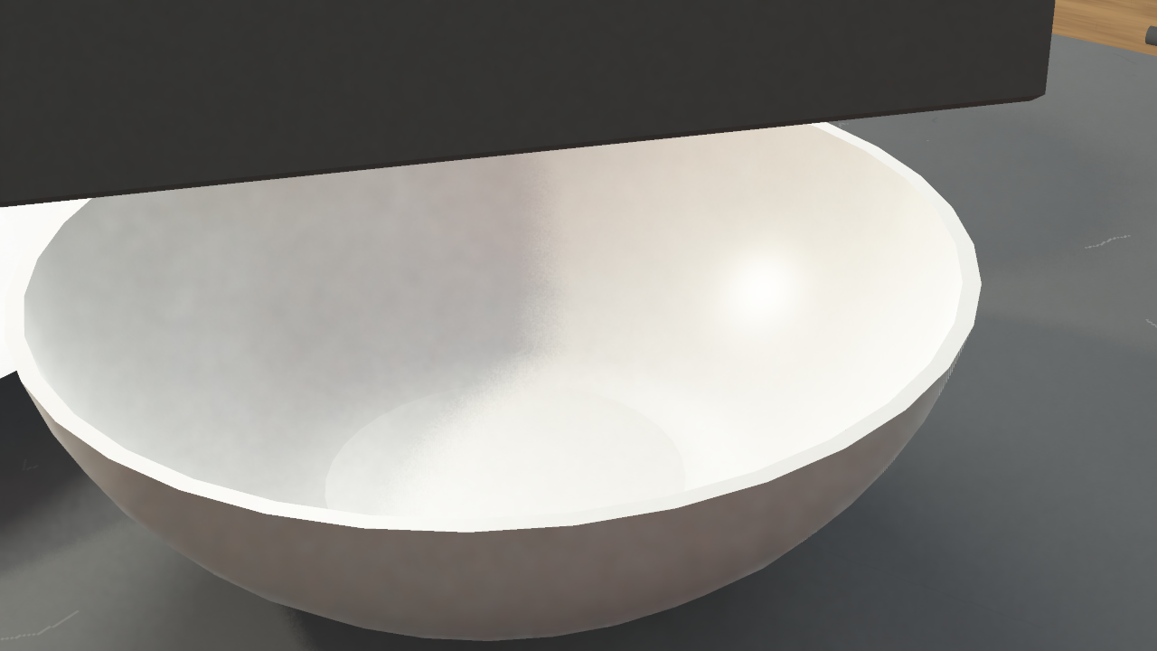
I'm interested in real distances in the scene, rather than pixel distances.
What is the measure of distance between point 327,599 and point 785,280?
0.130 meters

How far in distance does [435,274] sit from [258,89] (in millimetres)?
212

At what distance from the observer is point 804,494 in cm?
26.8

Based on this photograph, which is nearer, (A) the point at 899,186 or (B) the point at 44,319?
(B) the point at 44,319

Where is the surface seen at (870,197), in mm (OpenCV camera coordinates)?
(54, -24, 351)

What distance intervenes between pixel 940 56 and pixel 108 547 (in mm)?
200

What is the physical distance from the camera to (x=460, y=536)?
25.1 cm

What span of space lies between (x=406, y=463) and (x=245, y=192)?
0.218 feet

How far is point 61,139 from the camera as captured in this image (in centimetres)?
17.1

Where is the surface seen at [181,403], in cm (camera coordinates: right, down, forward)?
(-7.2, 1.4, 34.2)

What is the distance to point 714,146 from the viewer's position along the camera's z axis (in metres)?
0.378

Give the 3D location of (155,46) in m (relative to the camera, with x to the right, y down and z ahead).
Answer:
(-0.038, -0.025, 0.169)

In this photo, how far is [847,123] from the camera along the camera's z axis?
1.598 feet

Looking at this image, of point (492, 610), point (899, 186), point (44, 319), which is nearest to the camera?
point (492, 610)

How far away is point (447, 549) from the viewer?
253 millimetres

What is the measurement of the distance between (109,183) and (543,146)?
41 mm

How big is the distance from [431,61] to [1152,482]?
0.213 m

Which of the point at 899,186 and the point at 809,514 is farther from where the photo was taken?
the point at 899,186

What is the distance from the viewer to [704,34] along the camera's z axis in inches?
7.06

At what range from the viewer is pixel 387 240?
15.14 inches

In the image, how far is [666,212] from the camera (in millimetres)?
383

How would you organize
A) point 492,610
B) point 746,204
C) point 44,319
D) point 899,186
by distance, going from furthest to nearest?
point 746,204 → point 899,186 → point 44,319 → point 492,610
